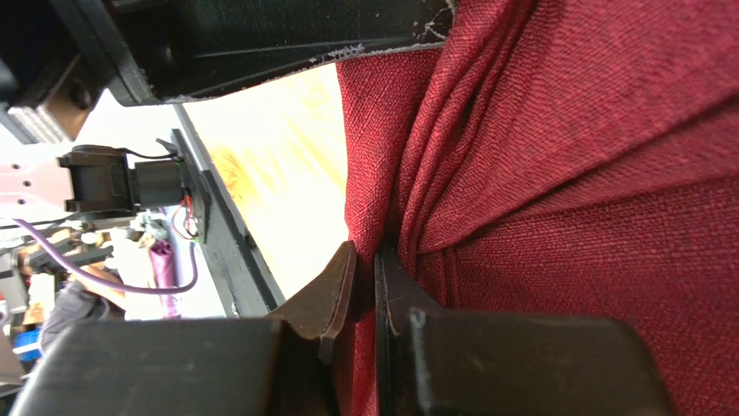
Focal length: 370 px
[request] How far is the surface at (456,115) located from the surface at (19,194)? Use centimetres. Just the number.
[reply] 43.6
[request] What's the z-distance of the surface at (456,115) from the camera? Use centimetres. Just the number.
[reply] 10.6
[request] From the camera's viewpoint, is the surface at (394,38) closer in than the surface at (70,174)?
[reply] Yep.
